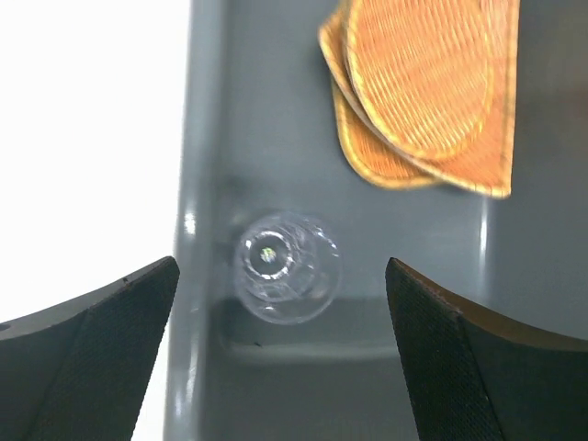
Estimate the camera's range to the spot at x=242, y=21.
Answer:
Close to 33.7 cm.
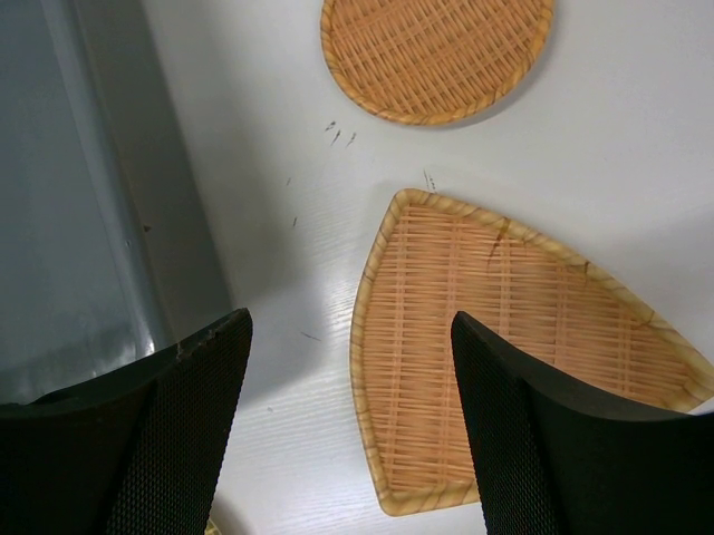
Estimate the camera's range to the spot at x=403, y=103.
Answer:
Close to 33.9 cm.
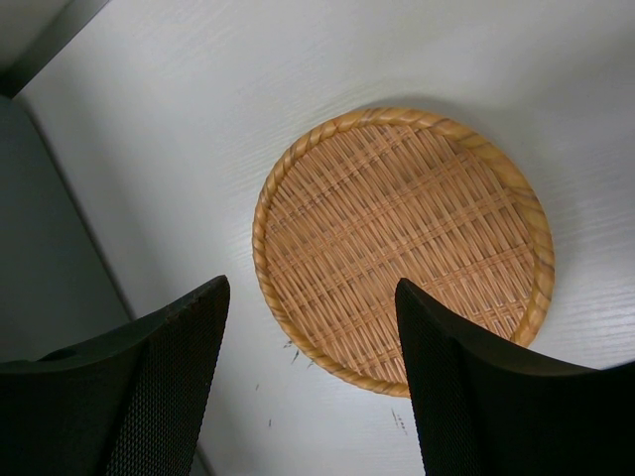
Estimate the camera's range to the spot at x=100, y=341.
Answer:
Close to 8.5 cm.
